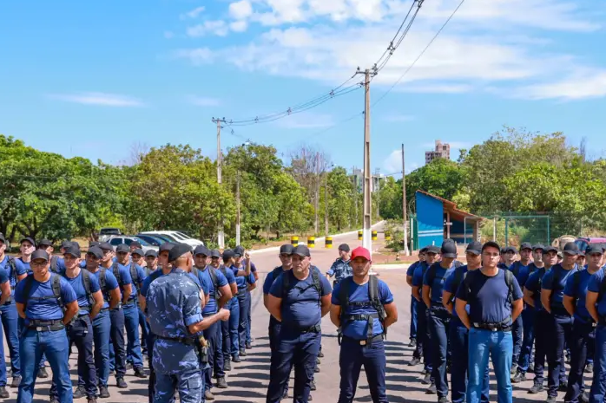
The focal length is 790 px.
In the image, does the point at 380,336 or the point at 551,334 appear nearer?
the point at 380,336

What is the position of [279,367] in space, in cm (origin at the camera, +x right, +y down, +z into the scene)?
(-25, 172, 813)

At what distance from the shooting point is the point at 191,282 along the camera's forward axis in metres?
7.02

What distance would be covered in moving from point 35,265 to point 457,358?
15.1 feet

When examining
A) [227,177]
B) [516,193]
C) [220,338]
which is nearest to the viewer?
[220,338]

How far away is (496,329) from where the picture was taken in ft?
25.7

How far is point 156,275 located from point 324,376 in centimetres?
295

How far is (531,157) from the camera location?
230 feet

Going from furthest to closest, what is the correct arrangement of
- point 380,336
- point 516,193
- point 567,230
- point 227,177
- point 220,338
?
1. point 227,177
2. point 516,193
3. point 567,230
4. point 220,338
5. point 380,336

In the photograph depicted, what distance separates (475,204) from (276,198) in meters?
17.6

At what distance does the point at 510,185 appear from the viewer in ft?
161

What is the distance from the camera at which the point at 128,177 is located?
58.9 meters

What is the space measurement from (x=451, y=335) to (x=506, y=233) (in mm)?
29936

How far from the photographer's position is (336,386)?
10.7 meters

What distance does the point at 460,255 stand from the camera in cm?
4309

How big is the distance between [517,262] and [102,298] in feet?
20.0

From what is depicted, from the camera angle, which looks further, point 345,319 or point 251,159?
point 251,159

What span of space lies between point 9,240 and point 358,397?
4127cm

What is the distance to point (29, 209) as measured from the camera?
42746mm

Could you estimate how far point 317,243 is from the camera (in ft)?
230

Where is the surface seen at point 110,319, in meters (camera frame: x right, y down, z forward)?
(-2.53, 1.57, 10.65)

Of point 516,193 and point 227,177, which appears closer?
point 516,193

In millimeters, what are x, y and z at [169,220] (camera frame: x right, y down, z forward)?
(-9011, 1343, 54945)
